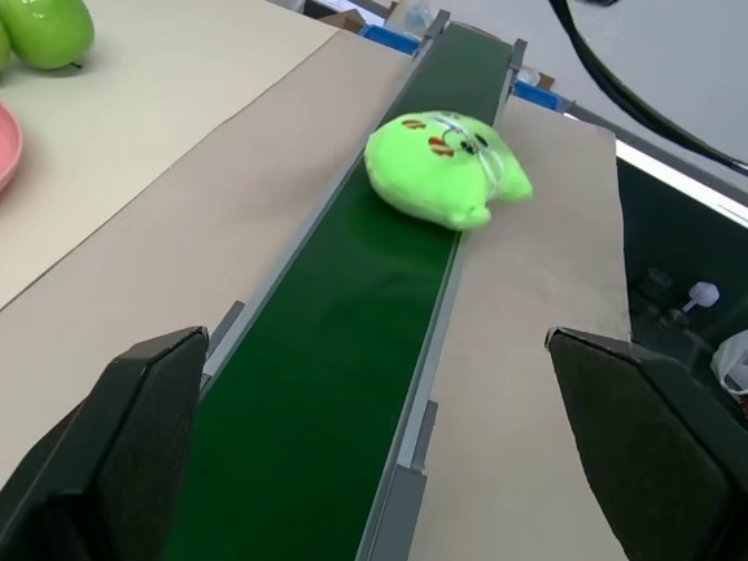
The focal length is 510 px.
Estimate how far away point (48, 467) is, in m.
0.060
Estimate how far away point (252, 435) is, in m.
0.193
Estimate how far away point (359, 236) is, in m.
0.289
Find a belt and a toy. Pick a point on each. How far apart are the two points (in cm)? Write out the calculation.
Belt: pixel (333, 377), depth ≈ 21.8 cm
Toy: pixel (444, 165), depth ≈ 27.9 cm
Offset in the image plane ≈ 12.5 cm
Depth offset = 27.9 − 21.8 = 6.1 cm
Total distance = √(offset in the image plane² + depth offset²) = √(12.5² + 6.1²) = 13.9 cm
